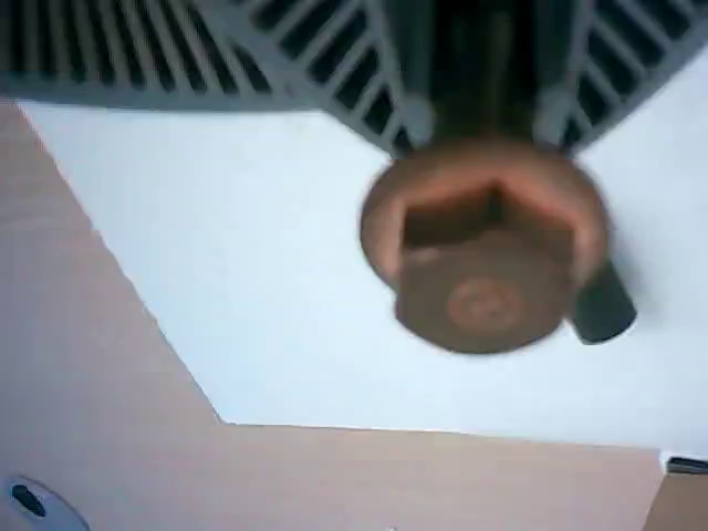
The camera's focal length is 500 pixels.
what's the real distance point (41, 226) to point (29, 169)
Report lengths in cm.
3.0 cm
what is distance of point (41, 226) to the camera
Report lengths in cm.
26.7 cm
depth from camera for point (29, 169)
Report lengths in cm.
25.8 cm
